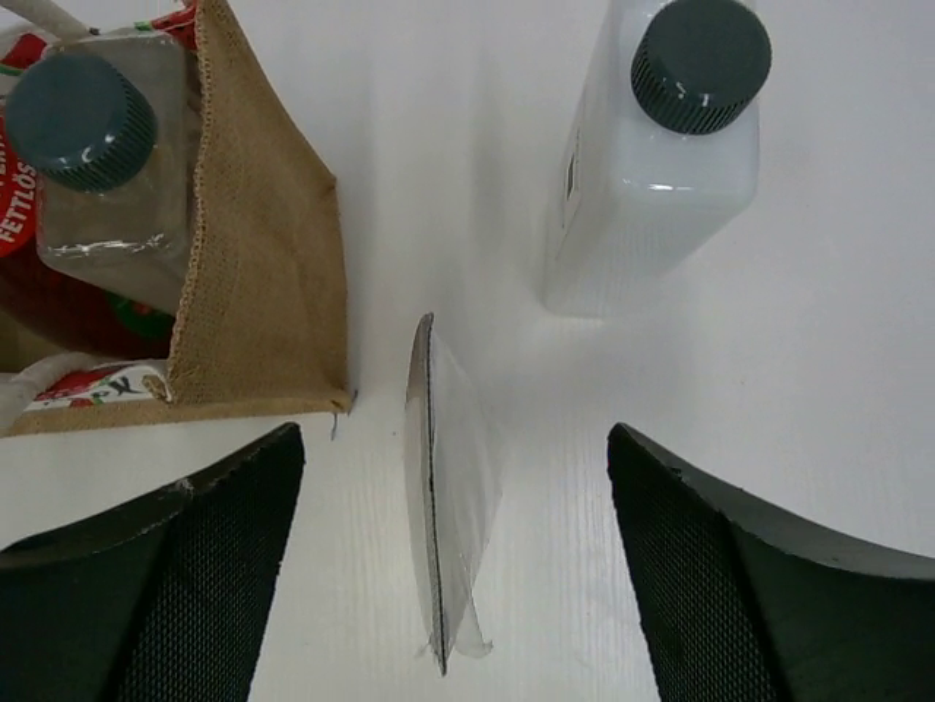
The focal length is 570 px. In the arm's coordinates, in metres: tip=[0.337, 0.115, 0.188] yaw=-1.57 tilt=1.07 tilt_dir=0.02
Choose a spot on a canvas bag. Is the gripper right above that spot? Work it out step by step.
Canvas bag: pixel (260, 322)
Spot straight below the gripper: (466, 453)
Offset right in the picture ≈ -0.075 m
Offset up in the picture ≈ 0.044 m
Picture right, in the arm's axes = (cos(yaw), sin(yaw)) = (cos(-1.57), sin(-1.57)) = (0.001, -1.000)
Picture up, in the arm's axes = (-sin(yaw), cos(yaw)) = (1.000, 0.001)
Move = offset right × picture right + offset up × picture up = -0.075 × (0.001, -1.000) + 0.044 × (1.000, 0.001) = (0.044, 0.075) m
Target = tip + move = (0.337, 0.115) + (0.044, 0.075) = (0.381, 0.190) m
Distance to move = √(0.044² + 0.075²) = 0.087 m
Lined up (within 0.02 m)? 0.087 ≥ 0.02, so no
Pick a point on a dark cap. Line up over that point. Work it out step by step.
Dark cap: pixel (703, 59)
Spot straight below the gripper: (466, 453)
Offset right in the picture ≈ 0.066 m
Offset up in the picture ≈ 0.099 m
Picture right, in the arm's axes = (cos(yaw), sin(yaw)) = (cos(-1.57), sin(-1.57)) = (0.001, -1.000)
Picture up, in the arm's axes = (-sin(yaw), cos(yaw)) = (1.000, 0.001)
Move = offset right × picture right + offset up × picture up = 0.066 × (0.001, -1.000) + 0.099 × (1.000, 0.001) = (0.099, -0.066) m
Target = tip + move = (0.337, 0.115) + (0.099, -0.066) = (0.436, 0.049) m
Distance to move = √(0.099² + (-0.066)²) = 0.119 m
Lined up before moving (within 0.02 m)? 0.119 ≥ 0.02, so no
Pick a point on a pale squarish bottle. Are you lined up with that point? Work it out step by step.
Pale squarish bottle: pixel (661, 168)
Spot straight below the gripper: (466, 453)
Offset right in the picture ≈ 0.059 m
Offset up in the picture ≈ 0.076 m
Picture right, in the arm's axes = (cos(yaw), sin(yaw)) = (cos(-1.57), sin(-1.57)) = (0.001, -1.000)
Picture up, in the arm's axes = (-sin(yaw), cos(yaw)) = (1.000, 0.001)
Move = offset right × picture right + offset up × picture up = 0.059 × (0.001, -1.000) + 0.076 × (1.000, 0.001) = (0.076, -0.059) m
Target = tip + move = (0.337, 0.115) + (0.076, -0.059) = (0.413, 0.056) m
Distance to move = √(0.076² + (-0.059)²) = 0.096 m
Lined up (within 0.02 m)? 0.096 ≥ 0.02, so no
